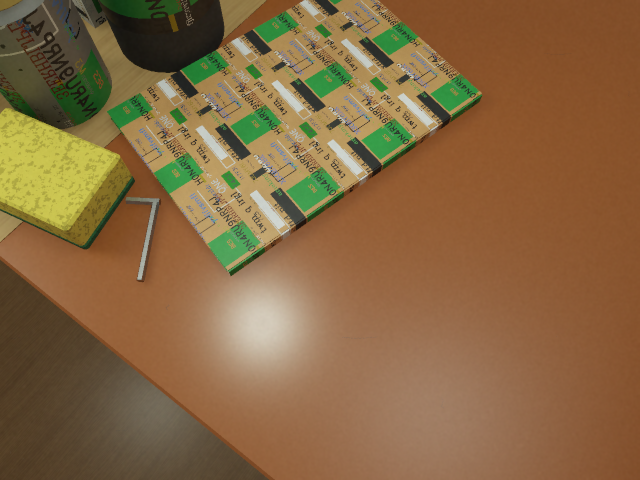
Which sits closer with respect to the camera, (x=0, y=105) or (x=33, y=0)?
(x=33, y=0)

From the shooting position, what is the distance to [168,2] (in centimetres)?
35.7

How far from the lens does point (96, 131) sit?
1.288 ft

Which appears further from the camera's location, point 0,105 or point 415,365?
point 0,105

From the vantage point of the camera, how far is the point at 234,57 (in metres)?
0.411

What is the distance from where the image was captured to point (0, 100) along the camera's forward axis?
15.86 inches

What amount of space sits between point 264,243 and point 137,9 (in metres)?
0.184

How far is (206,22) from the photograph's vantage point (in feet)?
1.295

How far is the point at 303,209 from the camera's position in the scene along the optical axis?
358 mm

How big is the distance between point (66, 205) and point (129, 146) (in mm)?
79

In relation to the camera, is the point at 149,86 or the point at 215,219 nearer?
the point at 215,219

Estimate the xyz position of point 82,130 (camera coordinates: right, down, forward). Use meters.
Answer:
(-0.179, -0.083, 0.393)

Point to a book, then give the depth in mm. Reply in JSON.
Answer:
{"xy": [290, 120], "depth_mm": 387}

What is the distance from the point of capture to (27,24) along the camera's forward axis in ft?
1.002

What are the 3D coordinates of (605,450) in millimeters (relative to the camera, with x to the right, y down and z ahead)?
(170, 125, 309)

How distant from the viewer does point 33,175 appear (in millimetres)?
338

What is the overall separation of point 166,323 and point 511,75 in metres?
0.327

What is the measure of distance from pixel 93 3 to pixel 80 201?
0.616 ft
